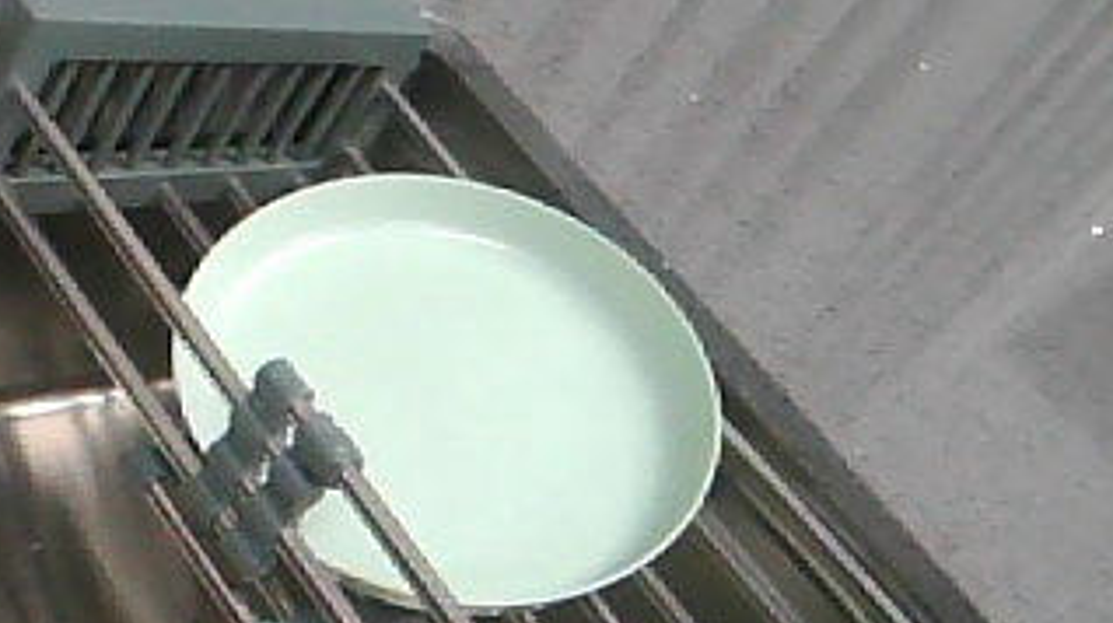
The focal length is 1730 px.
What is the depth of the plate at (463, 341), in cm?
59.9
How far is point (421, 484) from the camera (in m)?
0.56
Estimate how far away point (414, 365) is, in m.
0.59
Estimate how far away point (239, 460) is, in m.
0.50
